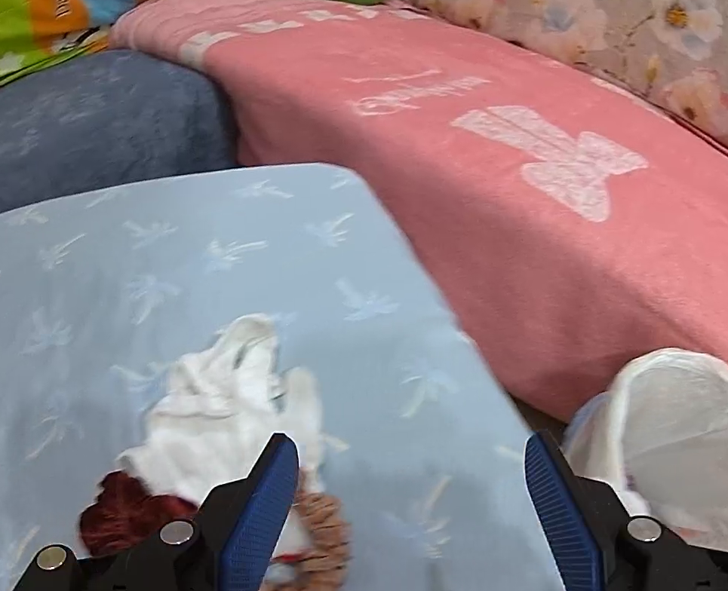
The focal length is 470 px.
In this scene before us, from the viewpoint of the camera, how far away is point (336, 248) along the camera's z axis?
0.400 m

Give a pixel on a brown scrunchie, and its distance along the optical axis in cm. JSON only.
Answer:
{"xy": [313, 552], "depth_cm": 20.7}

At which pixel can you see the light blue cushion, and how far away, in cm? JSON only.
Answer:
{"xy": [26, 310], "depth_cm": 30.2}

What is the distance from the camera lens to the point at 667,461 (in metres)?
0.402

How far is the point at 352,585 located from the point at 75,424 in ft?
0.645

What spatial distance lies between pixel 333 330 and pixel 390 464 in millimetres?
109

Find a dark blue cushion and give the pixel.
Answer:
(26, 145)

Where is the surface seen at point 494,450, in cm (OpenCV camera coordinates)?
(8.3, 10.0, 27.9)

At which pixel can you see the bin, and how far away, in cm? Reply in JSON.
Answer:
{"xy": [698, 401], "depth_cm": 35.5}

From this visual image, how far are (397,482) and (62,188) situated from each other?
58.1 centimetres

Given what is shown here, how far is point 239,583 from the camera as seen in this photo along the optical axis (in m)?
0.073

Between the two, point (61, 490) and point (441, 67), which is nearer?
point (61, 490)

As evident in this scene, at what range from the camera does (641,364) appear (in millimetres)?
325

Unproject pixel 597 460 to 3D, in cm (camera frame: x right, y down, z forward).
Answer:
(15.4, 10.9, 26.6)

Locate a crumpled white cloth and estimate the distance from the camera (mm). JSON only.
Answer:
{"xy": [230, 401], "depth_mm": 243}

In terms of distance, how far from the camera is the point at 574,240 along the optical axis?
408mm

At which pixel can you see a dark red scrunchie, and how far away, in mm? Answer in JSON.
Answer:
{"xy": [128, 506], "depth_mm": 189}

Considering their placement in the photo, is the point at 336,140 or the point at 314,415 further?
the point at 336,140

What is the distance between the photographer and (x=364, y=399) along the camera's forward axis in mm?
296

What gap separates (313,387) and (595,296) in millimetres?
286

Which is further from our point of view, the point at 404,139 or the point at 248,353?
the point at 404,139

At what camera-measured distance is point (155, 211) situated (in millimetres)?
404

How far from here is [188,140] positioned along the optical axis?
2.253 feet
